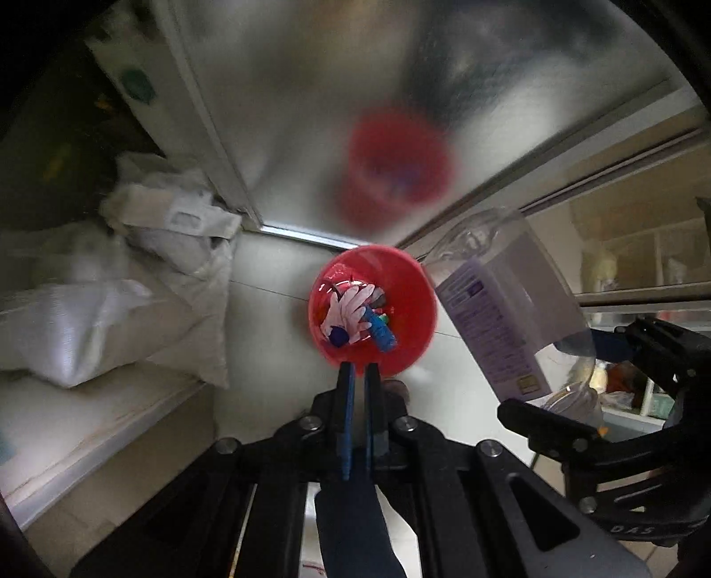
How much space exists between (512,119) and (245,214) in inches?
18.27

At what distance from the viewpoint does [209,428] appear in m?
0.491

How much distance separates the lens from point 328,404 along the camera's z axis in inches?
3.49

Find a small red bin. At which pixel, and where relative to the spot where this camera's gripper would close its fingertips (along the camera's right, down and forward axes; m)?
[373,307], offset (0.032, -0.017, 0.416)

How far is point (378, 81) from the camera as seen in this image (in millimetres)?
149

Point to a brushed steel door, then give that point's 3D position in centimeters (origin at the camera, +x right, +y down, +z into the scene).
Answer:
(311, 111), at (-4.1, -16.4, 19.5)

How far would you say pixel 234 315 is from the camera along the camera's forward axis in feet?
1.774

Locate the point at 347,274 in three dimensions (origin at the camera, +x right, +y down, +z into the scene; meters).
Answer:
(-0.020, -0.045, 0.510)

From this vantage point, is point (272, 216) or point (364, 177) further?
point (272, 216)

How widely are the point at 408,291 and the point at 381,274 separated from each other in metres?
0.059

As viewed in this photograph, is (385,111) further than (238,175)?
No

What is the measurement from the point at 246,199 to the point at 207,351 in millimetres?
277

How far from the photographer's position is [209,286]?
17.13 inches

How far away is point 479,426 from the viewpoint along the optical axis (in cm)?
64.5

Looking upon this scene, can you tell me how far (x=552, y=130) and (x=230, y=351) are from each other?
0.630 metres

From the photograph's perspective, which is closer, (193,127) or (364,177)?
(193,127)

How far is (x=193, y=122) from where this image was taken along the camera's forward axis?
0.668 ft

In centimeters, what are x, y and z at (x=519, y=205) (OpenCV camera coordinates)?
(19.4, -11.2, 27.1)

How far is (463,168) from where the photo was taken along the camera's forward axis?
23.9cm
